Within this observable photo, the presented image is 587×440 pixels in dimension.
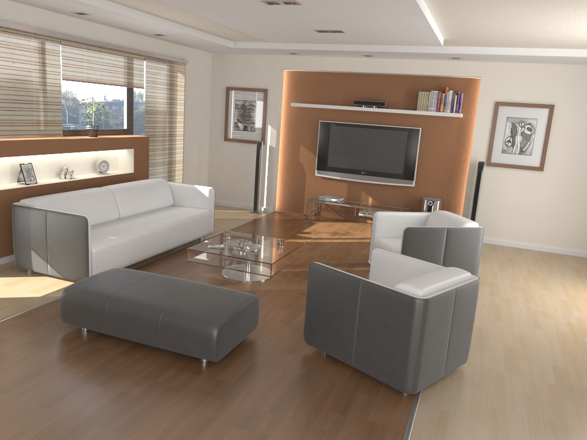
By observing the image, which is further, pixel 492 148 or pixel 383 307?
pixel 492 148

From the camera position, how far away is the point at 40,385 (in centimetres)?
297

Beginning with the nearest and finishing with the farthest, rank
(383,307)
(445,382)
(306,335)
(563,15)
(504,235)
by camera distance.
1. (383,307)
2. (445,382)
3. (306,335)
4. (563,15)
5. (504,235)

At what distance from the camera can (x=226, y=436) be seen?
2.63 metres

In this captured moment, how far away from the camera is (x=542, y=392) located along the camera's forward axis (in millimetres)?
3286

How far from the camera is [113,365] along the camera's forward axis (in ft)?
10.7

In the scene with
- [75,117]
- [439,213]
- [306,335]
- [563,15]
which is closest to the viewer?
[306,335]

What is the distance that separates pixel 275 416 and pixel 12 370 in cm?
165

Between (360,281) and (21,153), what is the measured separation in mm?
3793

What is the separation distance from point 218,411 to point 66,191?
150 inches

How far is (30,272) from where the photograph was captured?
15.8 ft

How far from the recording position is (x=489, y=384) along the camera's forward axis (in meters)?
3.35

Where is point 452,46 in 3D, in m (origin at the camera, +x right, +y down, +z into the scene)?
(1.96, -2.15, 6.30)

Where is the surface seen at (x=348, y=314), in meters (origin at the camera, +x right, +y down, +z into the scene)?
(0.36, 0.61, 3.31)

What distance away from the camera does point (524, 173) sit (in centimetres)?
702

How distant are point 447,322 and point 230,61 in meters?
6.36

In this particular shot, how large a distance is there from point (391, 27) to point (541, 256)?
3.87m

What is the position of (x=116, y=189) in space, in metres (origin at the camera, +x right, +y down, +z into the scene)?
(-1.98, -0.34, 5.68)

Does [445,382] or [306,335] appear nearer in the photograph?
[445,382]

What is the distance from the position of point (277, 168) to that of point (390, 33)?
366 centimetres

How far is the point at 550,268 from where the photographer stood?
6219 mm

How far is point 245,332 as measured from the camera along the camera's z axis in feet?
11.8
